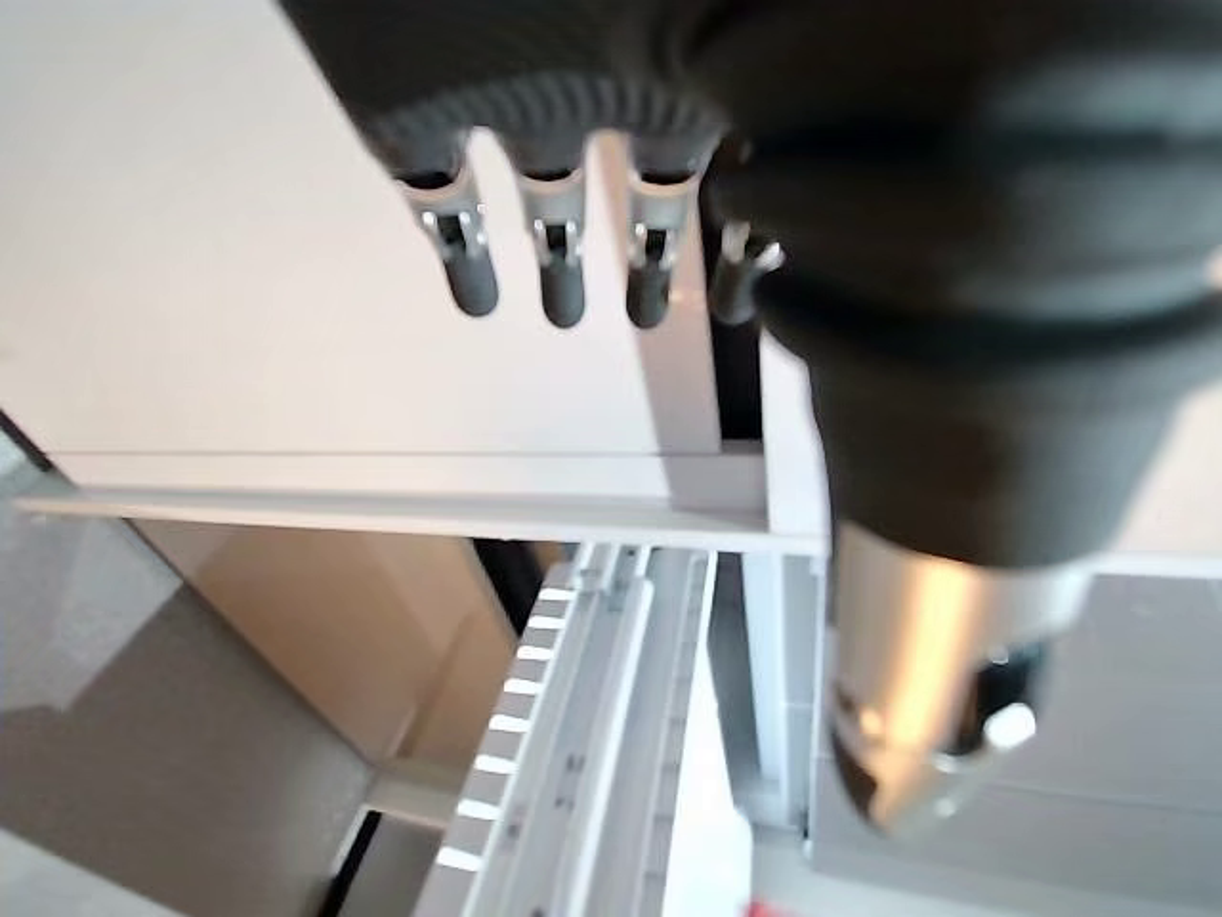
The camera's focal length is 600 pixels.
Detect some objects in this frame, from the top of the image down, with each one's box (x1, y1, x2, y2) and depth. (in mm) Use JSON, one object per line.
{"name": "white cabinet", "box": [0, 0, 1222, 573], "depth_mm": 473}
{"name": "brown cardboard panel", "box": [137, 522, 512, 762], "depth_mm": 843}

